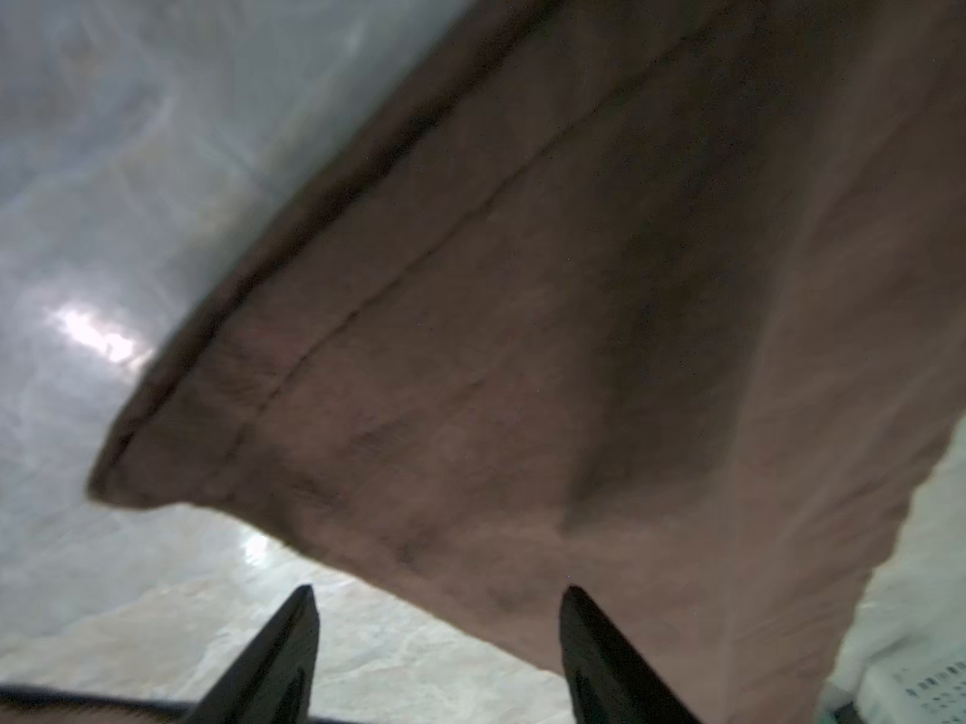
### Is the fabric @ (570, 358) less than 9 cm from the gripper's fingertips? Format: JSON
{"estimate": true}

